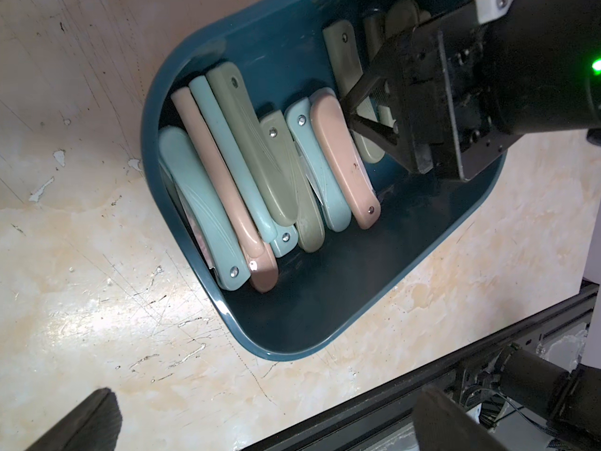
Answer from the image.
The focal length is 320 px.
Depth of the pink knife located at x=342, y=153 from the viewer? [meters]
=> 0.223 m.
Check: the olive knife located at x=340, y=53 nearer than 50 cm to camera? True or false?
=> True.
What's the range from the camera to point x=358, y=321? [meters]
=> 0.301 m.
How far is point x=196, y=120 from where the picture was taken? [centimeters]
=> 15.4 cm.
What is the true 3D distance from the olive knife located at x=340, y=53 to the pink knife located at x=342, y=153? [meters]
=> 0.063 m.
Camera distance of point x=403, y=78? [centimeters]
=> 16.5 cm.
